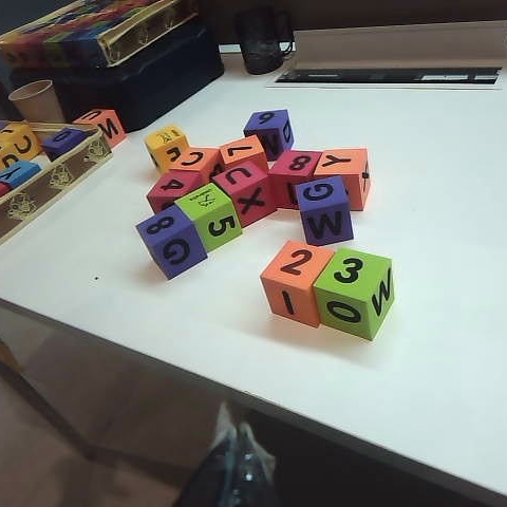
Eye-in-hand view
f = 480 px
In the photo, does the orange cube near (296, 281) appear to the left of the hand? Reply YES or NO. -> NO
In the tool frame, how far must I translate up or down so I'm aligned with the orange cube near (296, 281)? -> The gripper should go 15.2 centimeters down.
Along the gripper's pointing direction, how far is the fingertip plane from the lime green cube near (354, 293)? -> Looks like 24.9 centimeters.
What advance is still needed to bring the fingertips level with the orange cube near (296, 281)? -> Looks like 27.2 centimeters.
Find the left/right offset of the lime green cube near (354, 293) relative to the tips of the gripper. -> About 6.3 centimeters right.
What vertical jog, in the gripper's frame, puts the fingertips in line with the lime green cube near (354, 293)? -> You'd move 14.7 centimeters down.
